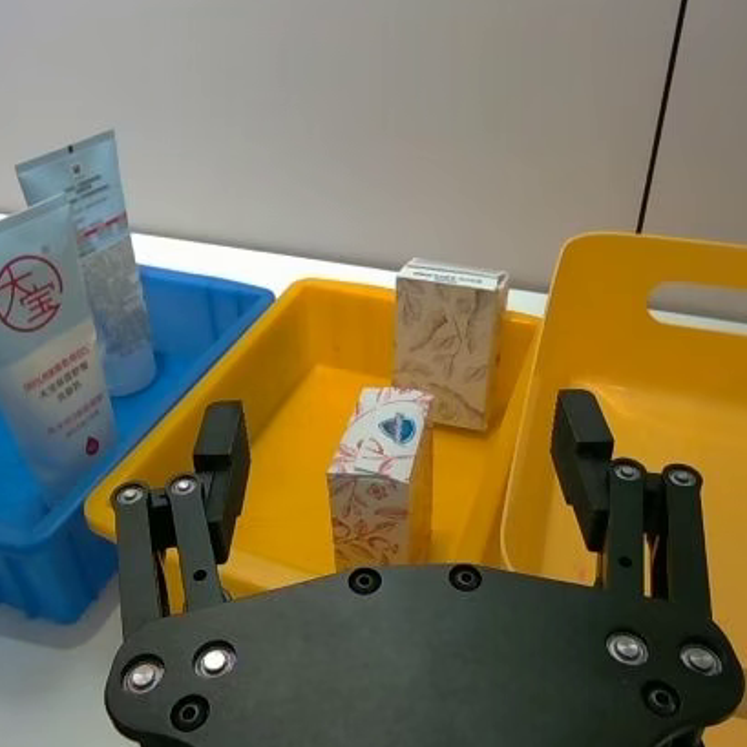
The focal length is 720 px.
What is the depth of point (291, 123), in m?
0.572
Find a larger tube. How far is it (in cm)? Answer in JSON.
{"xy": [31, 357], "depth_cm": 34.0}
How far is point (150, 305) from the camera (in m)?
0.505
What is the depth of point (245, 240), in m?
0.655
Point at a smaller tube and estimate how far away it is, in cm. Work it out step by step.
Location: (95, 258)
Edge pixels: (64, 148), (125, 394)
Apparent size = √((125 − 64)² + (394 − 148)²) = 253 px
Real size ≈ 15.5 cm
Depth = focal length × real size ÷ apparent size = 720 × 15.5 ÷ 253 = 44.1 cm
